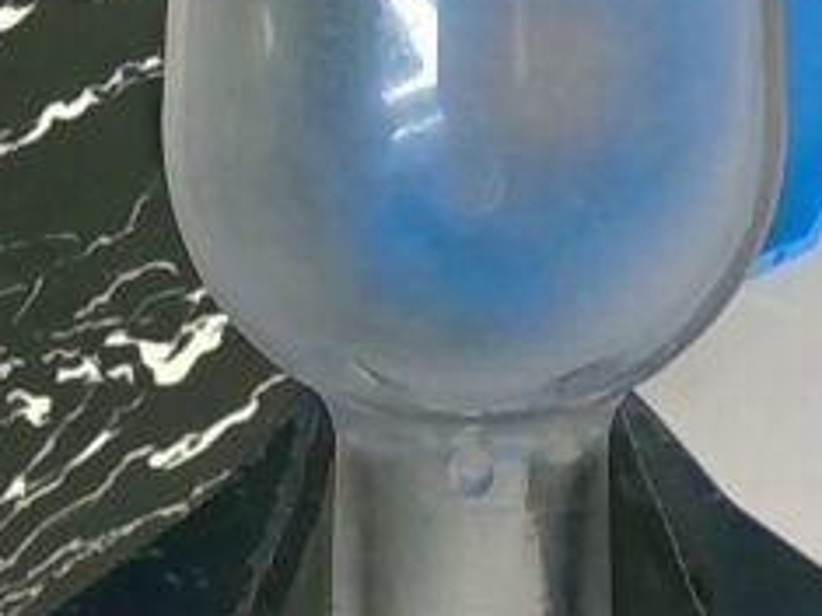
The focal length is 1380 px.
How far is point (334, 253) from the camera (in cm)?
11.5
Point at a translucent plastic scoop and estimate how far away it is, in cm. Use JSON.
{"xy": [477, 134], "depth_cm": 11.4}
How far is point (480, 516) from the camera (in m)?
0.12
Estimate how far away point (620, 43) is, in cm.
11.6
